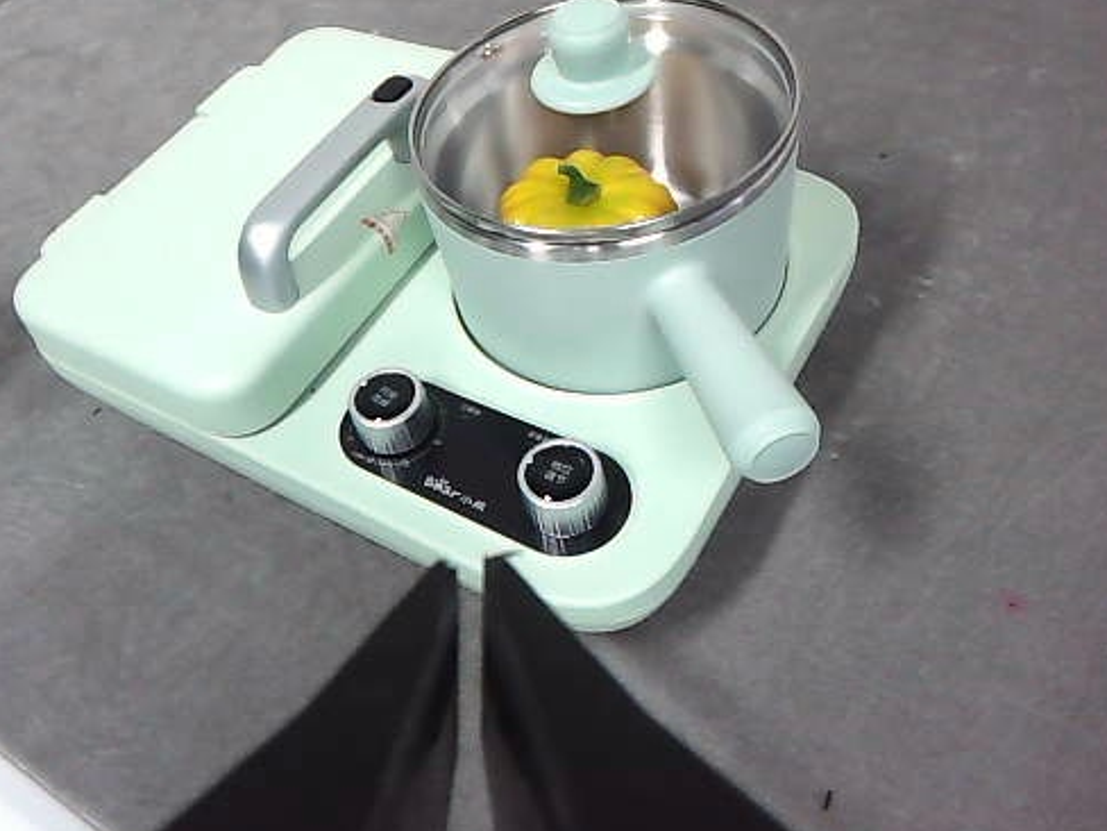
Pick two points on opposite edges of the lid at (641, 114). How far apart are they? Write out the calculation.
Physical span: about 14.9 cm
Edge pixels: (423, 172), (794, 74)
Span in pixels = sqrt((794 - 423)^2 + (172 - 74)^2) = 384 px
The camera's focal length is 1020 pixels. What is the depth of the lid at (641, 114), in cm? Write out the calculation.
Depth = focal length * physical span / span in pixels = 1020 * 14.9 / 384 = 39.6 cm
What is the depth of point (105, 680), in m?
0.45
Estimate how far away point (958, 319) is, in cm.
49.1
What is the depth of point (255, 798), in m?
0.07
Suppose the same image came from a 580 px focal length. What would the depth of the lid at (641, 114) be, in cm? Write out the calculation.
Depth = focal length * physical span / span in pixels = 580 * 14.9 / 384 = 22.5 cm
